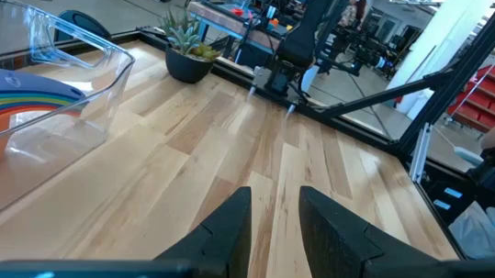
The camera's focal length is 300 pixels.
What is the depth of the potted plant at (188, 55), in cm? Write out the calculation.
Real size ≈ 13.9 cm
Edge pixels: (163, 22), (204, 76)
Size in the image = √((204 − 163)² + (76 − 22)²) = 68 px
Distance from the camera = focal length × real size / size in the image = 300 × 13.9 / 68 = 61.3 cm
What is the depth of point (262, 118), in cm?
63.0
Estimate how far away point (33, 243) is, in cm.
23.2
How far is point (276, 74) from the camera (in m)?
0.736
